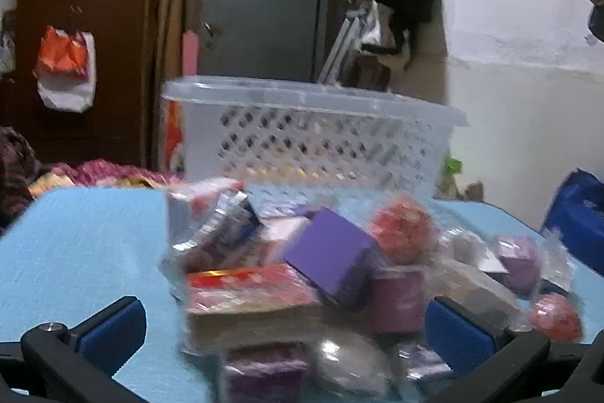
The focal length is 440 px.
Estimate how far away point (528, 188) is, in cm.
97.9
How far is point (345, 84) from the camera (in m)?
1.974
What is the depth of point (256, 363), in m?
0.187
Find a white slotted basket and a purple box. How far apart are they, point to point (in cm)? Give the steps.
White slotted basket: pixel (312, 137), depth ≈ 38.0 cm
Purple box: pixel (334, 252), depth ≈ 23.1 cm
Gap in the image plane ≈ 8.4 cm
Depth gap = 38.0 - 23.1 = 14.9 cm
Total distance = √(gap in the image plane² + depth gap²) = √(8.4² + 14.9²) = 17.1 cm
